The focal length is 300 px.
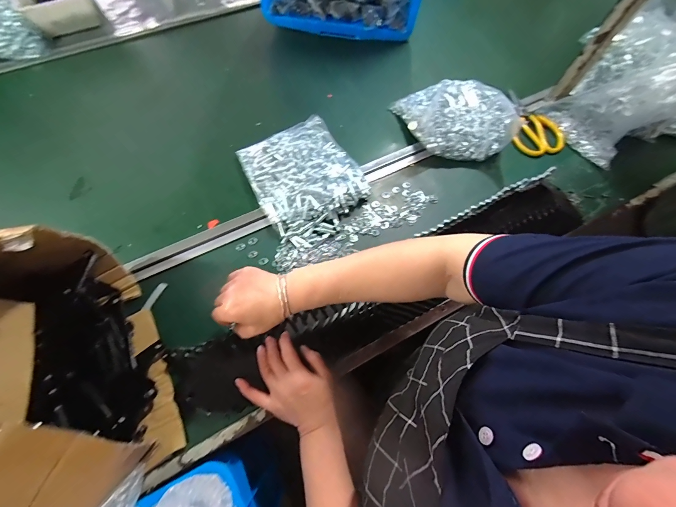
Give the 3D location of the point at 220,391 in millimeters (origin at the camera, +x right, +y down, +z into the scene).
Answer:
(-169, 199, 435)

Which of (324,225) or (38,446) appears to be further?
(324,225)

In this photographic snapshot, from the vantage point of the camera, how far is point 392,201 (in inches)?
22.96

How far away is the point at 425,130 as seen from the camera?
0.594 metres

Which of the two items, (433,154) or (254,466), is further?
(433,154)

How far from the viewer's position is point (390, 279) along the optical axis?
374mm

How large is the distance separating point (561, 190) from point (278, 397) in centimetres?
65.0

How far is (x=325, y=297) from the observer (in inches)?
14.86

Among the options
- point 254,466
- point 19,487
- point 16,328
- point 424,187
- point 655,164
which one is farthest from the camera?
point 655,164

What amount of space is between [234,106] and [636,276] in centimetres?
83.4

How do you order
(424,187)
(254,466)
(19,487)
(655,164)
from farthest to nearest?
(655,164), (424,187), (254,466), (19,487)

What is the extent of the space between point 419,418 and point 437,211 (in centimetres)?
40.3

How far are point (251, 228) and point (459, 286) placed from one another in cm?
36.3

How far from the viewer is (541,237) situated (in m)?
0.303

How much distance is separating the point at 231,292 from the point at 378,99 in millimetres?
556

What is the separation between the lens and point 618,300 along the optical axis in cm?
20.8

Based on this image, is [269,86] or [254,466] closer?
[254,466]

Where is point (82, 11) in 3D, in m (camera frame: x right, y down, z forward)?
(-0.637, -0.603, 0.756)

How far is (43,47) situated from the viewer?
733 mm

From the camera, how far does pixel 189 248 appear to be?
531 millimetres

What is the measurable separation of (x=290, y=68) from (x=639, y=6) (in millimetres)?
729

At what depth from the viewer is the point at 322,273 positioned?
14.98 inches

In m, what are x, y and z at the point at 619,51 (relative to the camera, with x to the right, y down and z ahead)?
(0.568, -0.408, 0.610)
